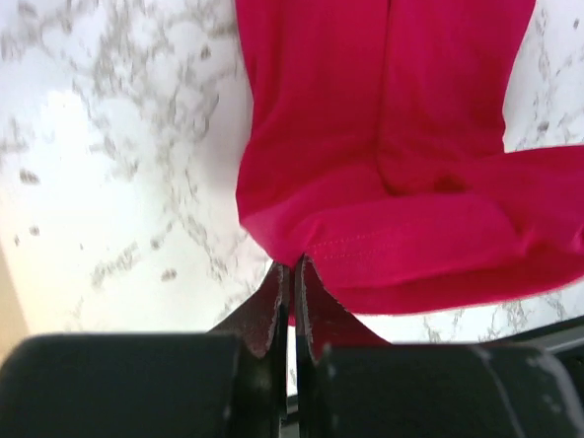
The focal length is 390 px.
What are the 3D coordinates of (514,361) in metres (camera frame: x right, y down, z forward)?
(0.019, 0.012, 0.032)

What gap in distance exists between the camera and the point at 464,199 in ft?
0.821

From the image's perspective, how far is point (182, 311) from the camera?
0.940 ft

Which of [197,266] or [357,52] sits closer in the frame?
[357,52]

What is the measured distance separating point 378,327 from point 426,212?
0.491ft

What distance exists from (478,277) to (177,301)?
211 mm

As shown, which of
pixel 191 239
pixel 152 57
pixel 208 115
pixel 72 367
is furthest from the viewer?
pixel 191 239

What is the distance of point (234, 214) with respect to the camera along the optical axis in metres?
0.274

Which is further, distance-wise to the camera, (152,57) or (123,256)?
(123,256)

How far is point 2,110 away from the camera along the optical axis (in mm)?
212

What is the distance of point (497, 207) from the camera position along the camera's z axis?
24.6cm

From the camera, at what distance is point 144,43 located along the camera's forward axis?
0.222 m

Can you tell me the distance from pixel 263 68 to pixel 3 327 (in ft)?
0.771

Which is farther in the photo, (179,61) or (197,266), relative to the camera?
(197,266)

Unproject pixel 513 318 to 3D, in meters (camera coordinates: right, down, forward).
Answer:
(0.241, 0.108, 0.414)

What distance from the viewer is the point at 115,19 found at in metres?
0.214

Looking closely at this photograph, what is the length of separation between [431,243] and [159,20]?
211 mm

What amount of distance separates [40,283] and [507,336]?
0.445 meters

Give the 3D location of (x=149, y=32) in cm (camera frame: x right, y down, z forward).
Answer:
(-8.2, -10.7, 22.1)

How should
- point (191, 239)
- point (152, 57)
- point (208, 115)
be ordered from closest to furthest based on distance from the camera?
point (152, 57)
point (208, 115)
point (191, 239)

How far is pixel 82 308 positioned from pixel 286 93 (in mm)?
198

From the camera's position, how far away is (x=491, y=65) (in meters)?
0.286

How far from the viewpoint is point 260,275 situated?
0.976 feet
